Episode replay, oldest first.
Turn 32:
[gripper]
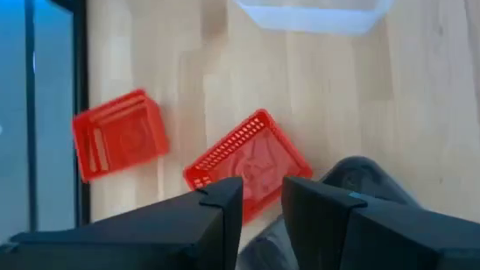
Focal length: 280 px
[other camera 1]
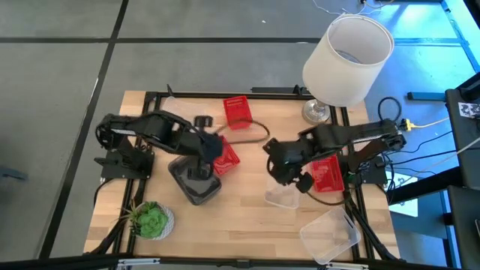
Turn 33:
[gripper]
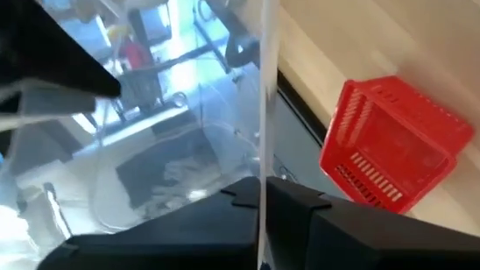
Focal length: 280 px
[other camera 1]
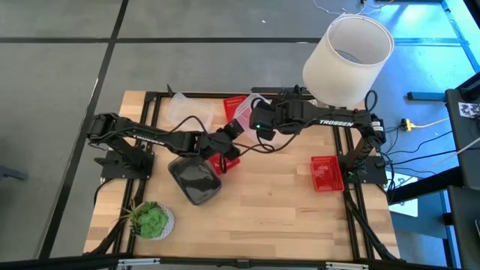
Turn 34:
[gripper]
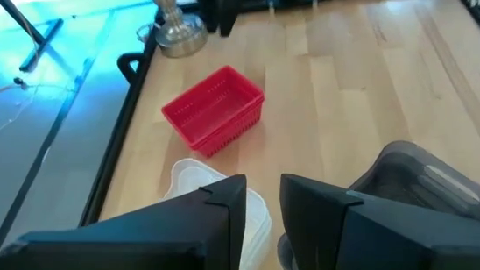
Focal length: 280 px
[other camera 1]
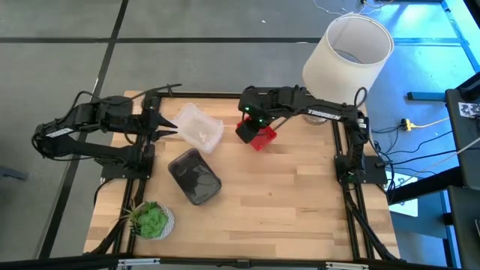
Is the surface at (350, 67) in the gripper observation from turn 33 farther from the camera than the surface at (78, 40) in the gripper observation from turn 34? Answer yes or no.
no
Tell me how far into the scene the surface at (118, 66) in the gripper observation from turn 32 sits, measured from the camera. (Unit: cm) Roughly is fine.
54 cm
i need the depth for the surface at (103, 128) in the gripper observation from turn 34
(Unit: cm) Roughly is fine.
194 cm
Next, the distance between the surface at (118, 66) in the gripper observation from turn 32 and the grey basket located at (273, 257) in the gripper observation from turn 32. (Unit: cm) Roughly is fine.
44 cm
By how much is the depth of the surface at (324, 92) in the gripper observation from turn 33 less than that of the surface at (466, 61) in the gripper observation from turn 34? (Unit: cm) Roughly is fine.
13 cm
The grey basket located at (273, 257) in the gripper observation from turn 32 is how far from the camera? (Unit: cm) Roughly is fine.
35 cm
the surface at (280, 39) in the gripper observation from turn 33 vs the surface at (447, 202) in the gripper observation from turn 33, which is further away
the surface at (280, 39) in the gripper observation from turn 33
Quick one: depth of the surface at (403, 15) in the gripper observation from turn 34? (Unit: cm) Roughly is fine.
67 cm
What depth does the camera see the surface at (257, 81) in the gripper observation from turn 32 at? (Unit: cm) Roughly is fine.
46 cm
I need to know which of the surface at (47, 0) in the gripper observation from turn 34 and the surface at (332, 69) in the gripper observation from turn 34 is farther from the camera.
the surface at (47, 0) in the gripper observation from turn 34
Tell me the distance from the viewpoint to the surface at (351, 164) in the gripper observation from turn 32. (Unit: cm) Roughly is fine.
31 cm
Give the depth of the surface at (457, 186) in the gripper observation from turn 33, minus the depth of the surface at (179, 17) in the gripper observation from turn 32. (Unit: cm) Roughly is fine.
-23 cm
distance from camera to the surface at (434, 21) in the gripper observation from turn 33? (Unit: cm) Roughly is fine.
23 cm
